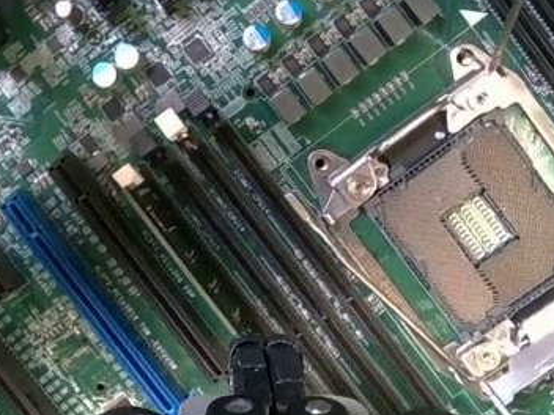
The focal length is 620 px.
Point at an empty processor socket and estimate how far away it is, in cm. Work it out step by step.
Pixel: (485, 225)
Opposite edges: (429, 155), (530, 301)
Apparent size = sqrt((530 - 429)^2 + (301 - 155)^2) = 178 px
Real size ≈ 5.8 cm
Distance from the camera = focal length * real size / apparent size = 620 * 5.8 / 178 = 20.2 cm
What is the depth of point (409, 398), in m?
0.206
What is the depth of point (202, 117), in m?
0.189
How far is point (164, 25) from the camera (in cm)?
20.3
